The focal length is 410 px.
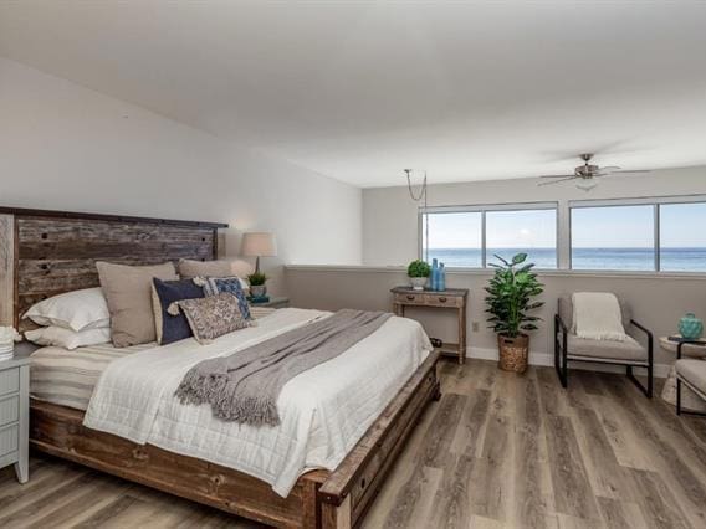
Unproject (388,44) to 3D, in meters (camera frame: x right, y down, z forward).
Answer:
(0.20, -1.28, 2.40)

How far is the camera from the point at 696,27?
7.49ft

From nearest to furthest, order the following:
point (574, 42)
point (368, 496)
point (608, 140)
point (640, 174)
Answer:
point (368, 496) < point (574, 42) < point (608, 140) < point (640, 174)

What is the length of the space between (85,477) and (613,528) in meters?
2.70

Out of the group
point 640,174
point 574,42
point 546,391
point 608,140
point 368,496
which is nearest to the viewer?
point 368,496

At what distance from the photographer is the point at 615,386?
389cm

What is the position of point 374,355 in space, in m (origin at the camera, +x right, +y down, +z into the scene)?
(0.12, 0.53, 2.40)

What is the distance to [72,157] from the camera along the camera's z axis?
2.88 meters

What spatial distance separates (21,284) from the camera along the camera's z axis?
2.53 metres

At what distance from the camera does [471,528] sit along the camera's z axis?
6.27 feet

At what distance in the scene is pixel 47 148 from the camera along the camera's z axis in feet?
8.96

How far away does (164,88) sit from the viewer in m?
3.00

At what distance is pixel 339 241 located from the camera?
7.22m

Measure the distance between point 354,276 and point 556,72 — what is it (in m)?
3.22

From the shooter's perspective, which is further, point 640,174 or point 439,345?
point 640,174

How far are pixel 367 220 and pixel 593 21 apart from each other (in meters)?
5.94

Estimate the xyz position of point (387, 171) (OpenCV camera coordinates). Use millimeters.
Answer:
(510, -1397, 6267)

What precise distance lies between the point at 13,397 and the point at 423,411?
2598 mm

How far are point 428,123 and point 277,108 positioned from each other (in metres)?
1.41

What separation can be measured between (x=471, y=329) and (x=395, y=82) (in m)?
3.00

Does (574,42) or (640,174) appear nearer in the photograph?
(574,42)

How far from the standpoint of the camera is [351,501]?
5.66 ft
